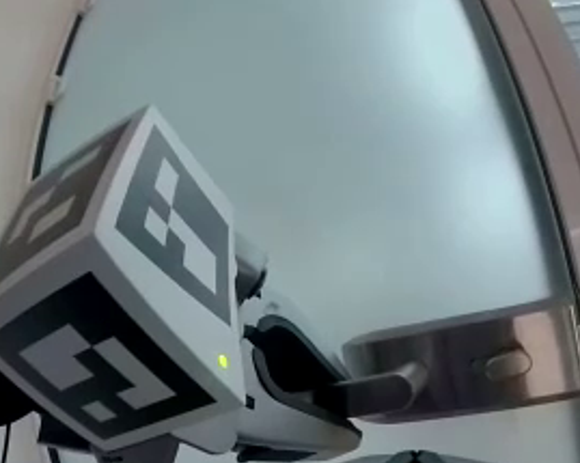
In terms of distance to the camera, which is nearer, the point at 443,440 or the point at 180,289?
the point at 180,289

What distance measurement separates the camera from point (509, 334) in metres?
0.158

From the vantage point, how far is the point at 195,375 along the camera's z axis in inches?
3.54

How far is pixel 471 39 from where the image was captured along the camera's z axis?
0.279 metres

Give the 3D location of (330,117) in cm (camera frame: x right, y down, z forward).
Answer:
(3.7, -11.9, 33.9)

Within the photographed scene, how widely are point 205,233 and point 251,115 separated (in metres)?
0.303

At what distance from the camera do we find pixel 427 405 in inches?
7.17

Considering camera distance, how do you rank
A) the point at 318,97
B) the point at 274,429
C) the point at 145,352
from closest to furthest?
the point at 145,352 → the point at 274,429 → the point at 318,97

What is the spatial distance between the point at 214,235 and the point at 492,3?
0.325 metres

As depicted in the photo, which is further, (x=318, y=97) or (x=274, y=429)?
(x=318, y=97)

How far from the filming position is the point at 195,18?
1.727 ft

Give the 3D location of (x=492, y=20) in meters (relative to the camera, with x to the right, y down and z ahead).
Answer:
(0.168, -0.210, 0.246)

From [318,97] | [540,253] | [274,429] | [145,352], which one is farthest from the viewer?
[318,97]

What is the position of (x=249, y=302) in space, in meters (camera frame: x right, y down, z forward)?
(-0.024, 0.039, 0.187)

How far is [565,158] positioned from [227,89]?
1.277ft

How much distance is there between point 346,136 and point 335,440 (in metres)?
0.268

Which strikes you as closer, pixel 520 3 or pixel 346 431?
pixel 346 431

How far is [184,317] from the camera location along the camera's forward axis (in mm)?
92

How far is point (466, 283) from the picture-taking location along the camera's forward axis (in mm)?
230

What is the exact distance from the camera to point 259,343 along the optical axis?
0.619 ft

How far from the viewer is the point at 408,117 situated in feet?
0.963

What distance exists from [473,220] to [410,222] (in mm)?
54

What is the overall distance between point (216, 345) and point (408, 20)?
378 millimetres
